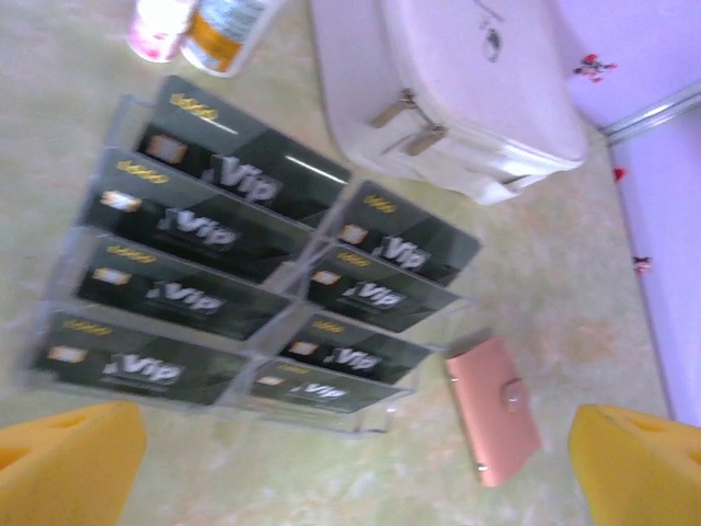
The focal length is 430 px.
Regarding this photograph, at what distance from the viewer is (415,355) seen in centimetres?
25.6

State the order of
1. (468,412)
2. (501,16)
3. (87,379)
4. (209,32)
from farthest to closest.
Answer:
(501,16), (468,412), (209,32), (87,379)

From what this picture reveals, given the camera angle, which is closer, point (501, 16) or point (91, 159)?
point (91, 159)

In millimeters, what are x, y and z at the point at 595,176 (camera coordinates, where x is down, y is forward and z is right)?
(-137, 681, 390)

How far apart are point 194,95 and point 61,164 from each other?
11.7 centimetres

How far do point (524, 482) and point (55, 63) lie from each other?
0.469 m

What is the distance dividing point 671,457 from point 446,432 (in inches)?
11.67

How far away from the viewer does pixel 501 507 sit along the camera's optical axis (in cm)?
35.8

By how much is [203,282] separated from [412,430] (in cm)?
21.1

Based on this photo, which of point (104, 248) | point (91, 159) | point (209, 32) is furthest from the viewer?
point (209, 32)

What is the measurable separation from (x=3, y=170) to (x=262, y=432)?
19.4cm

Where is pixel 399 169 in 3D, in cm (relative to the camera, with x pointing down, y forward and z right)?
(-7.9, 36.7, 4.1)

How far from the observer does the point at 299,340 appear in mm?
226

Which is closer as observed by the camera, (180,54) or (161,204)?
(161,204)

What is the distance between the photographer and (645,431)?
0.078m

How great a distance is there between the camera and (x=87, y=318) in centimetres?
17.4

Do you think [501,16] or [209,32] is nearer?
[209,32]

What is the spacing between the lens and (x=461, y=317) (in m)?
0.391

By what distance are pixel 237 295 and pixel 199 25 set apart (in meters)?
0.179

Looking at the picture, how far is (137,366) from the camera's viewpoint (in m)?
0.199

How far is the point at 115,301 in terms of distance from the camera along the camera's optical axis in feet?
0.645

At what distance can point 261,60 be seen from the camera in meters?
0.328

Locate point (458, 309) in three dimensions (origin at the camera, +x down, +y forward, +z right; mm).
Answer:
(43, 392, 98)
